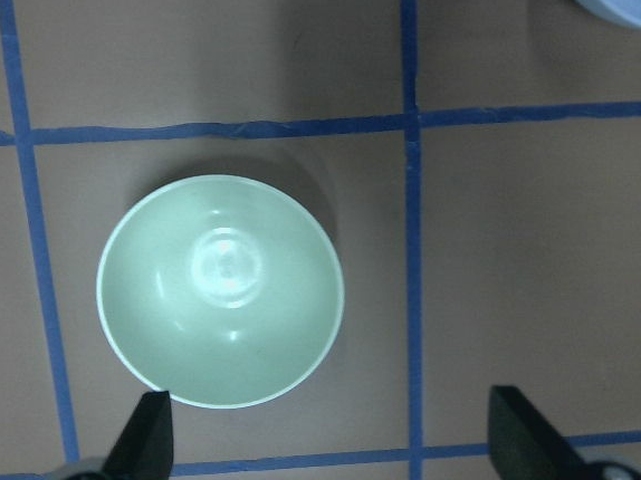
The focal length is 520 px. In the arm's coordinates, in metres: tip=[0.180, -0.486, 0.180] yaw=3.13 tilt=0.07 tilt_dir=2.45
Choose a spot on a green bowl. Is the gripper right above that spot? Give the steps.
Green bowl: at (220, 278)
Going straight down, the gripper lands at: (294, 265)
Gap right in the picture: about -0.047 m
Gap up in the picture: about -0.011 m
Picture right, in the arm's axes = (cos(yaw), sin(yaw)) = (cos(3.13), sin(3.13)) = (-1.000, 0.012)
Picture up, in the arm's axes = (-sin(yaw), cos(yaw)) = (-0.012, -1.000)
Move = gap right * picture right + gap up * picture up = -0.047 * (-1.000, 0.012) + (-0.011) * (-0.012, -1.000) = (0.047, 0.010) m
Goal = tip + move = (0.180, -0.486) + (0.047, 0.010) = (0.227, -0.476) m
Distance to move = sqrt(0.047^2 + 0.010^2) = 0.048 m
Lined up (within 0.02 m)? 0.048 >= 0.02, so no
